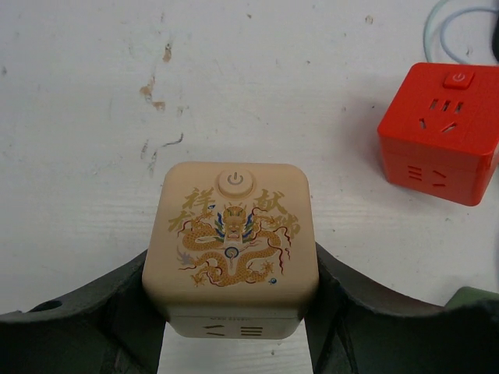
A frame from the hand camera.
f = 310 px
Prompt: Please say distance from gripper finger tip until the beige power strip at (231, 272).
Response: 5.5 centimetres.

